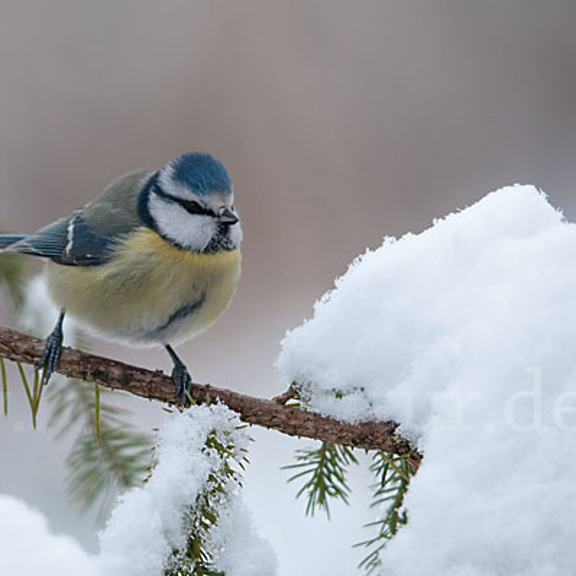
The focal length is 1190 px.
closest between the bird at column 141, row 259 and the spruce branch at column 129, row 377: the spruce branch
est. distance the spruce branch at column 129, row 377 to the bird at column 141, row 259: 85 millimetres
